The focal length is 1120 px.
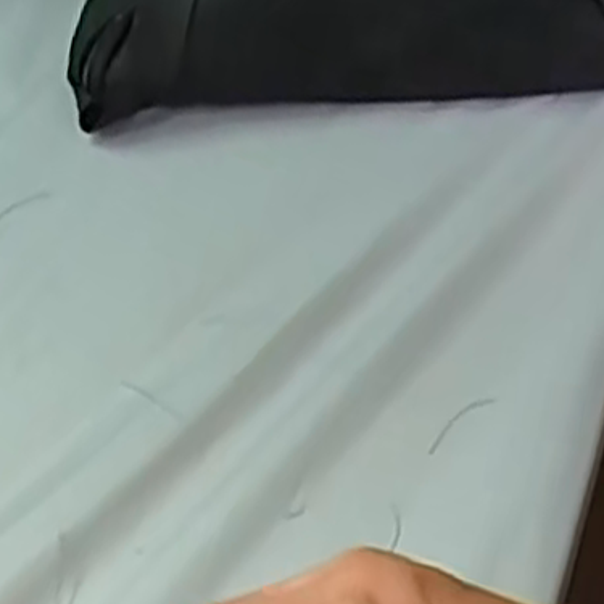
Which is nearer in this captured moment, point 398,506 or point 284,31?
point 398,506

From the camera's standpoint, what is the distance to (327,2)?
565mm

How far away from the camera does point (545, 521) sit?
0.413 meters

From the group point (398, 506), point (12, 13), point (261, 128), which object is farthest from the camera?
point (12, 13)

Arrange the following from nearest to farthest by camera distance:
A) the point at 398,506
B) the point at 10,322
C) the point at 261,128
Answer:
the point at 398,506 → the point at 10,322 → the point at 261,128

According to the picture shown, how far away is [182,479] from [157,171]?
0.174 meters

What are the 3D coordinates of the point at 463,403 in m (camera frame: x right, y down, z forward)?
(0.064, 0.040, 0.440)

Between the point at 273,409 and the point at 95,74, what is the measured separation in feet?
0.682

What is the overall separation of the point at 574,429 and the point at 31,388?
21.6 cm

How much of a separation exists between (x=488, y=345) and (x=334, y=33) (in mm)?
197

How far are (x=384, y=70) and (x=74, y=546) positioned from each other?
300 mm

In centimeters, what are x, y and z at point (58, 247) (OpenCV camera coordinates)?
(-10.6, -2.3, 50.5)

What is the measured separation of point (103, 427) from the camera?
0.432 m

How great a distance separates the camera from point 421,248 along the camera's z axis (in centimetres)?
48.6

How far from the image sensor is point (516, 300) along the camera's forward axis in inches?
18.91

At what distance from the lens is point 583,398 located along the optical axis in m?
0.450

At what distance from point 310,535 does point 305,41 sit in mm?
271

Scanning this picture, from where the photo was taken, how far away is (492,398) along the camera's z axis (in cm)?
43.5

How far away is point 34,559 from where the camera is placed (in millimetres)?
384

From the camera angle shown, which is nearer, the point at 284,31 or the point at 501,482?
the point at 501,482

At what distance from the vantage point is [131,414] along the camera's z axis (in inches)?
17.06

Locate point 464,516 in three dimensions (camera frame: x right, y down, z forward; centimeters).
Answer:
(6.0, 8.0, 40.9)
